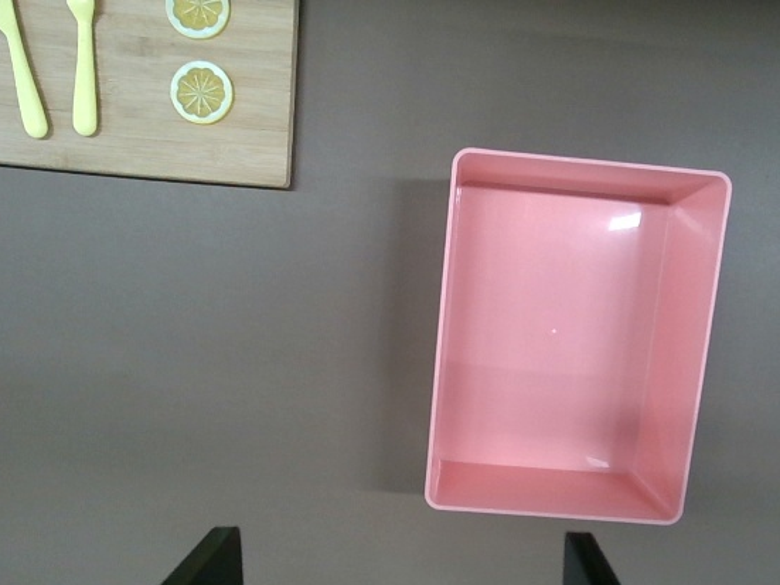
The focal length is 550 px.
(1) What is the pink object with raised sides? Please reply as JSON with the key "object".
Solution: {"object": "bin"}
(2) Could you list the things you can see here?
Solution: I can see an empty pink bin, a wooden board with two lemon slices and two pale yellow utensils on it, a grey surface, and two dark gripper tips.
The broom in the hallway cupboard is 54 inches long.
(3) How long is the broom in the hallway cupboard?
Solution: 54 inches
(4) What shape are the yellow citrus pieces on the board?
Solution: They are round, flat discs.
(5) In the picture from the camera on the wrist, what's the up/down difference between the bin at (702, 342) and the gripper's direction line? Answer in a sentence.
Solution: For the arm to point straight at the bin at (702, 342), its up/down shift in the gripper's own frame is 0.8in up.
(6) After going 29in forward, am I still short of the bin at (702, 342)?
Solution: No.
(7) How far does the bin at (702, 342) sit to either side of the jaws? Answer in a sentence.
Solution: Seen from the wrist camera, the bin at (702, 342) is offset from the fingertips by 9.8in to the right.
